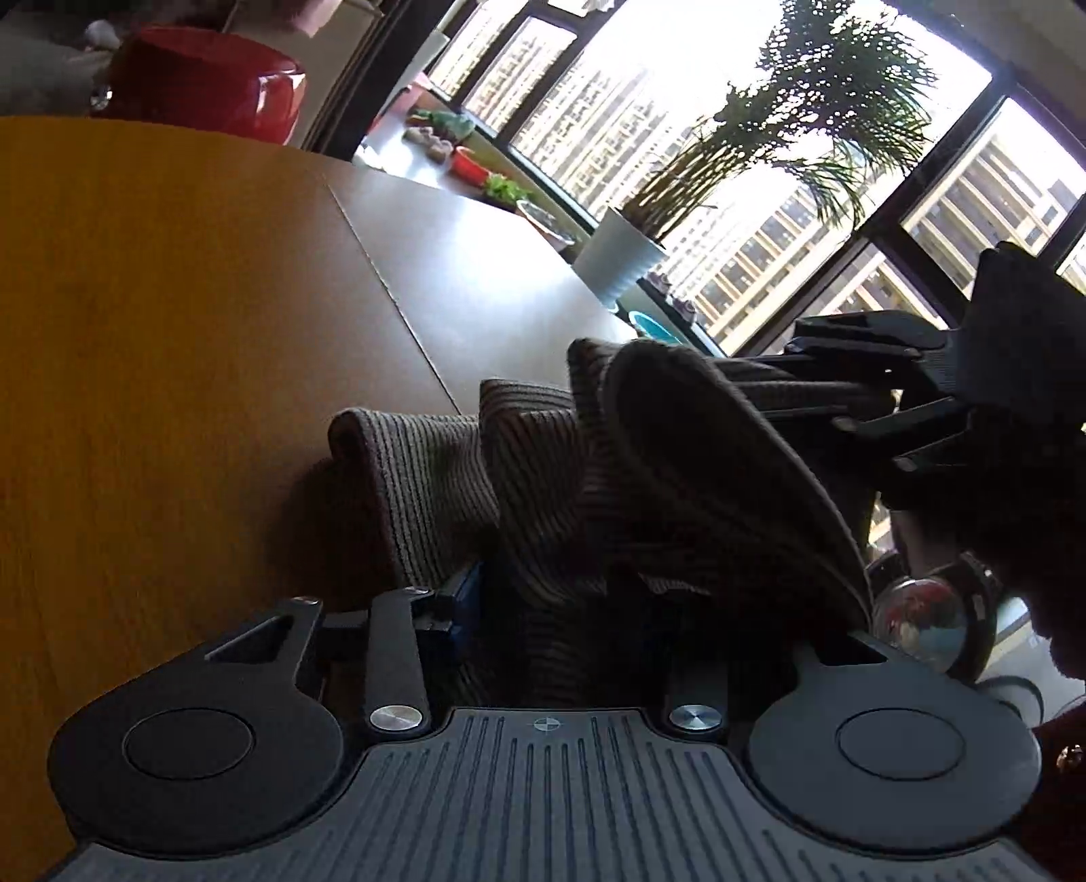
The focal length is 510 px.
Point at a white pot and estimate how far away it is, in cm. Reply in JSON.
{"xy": [620, 252], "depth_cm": 190.7}
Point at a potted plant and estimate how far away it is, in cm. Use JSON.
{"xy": [846, 78], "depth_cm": 133.9}
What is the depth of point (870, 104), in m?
1.338
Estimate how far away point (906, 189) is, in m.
1.467
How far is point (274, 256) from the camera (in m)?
0.214
